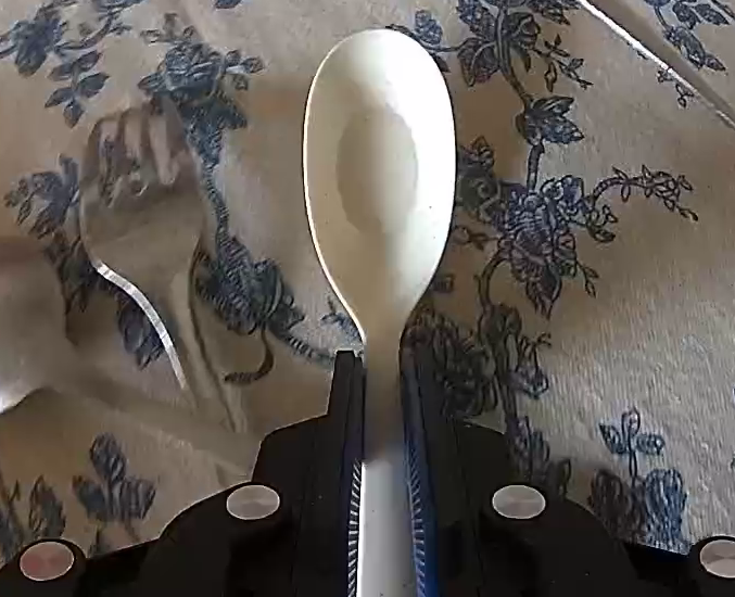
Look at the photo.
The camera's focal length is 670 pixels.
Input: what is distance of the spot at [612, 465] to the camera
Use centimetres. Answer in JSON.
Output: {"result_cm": 12.8}
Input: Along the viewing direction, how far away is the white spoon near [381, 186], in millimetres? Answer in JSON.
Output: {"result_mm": 142}
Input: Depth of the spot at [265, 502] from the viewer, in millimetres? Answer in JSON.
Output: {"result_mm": 84}
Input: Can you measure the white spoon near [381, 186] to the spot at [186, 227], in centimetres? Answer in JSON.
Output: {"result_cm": 4.3}
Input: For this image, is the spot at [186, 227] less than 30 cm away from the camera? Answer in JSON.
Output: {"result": true}
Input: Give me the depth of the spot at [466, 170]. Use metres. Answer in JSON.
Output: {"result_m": 0.150}
